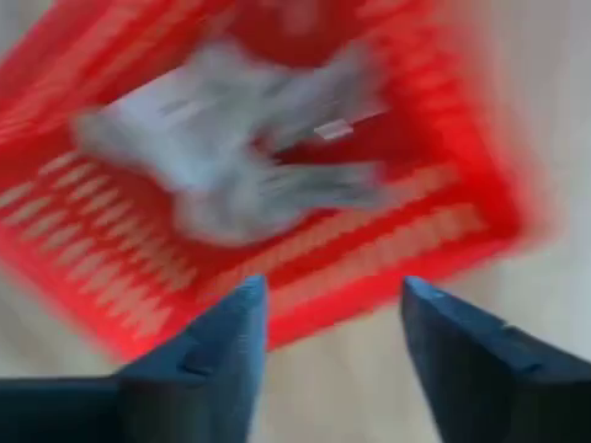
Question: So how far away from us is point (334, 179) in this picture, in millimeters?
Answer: 153 mm

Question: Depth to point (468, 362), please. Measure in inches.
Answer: 2.8 in

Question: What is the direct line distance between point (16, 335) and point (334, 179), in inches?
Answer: 8.9 in

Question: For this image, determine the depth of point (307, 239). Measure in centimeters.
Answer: 16.5 cm

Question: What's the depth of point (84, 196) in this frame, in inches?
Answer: 6.6 in

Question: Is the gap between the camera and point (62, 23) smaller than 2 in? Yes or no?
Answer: no

